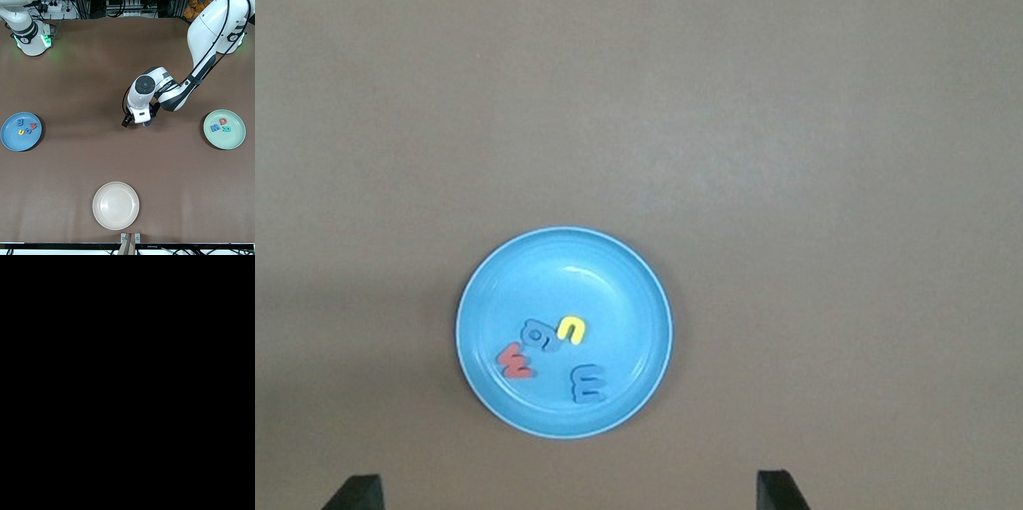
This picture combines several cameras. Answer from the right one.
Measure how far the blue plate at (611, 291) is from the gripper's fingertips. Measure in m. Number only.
0.436

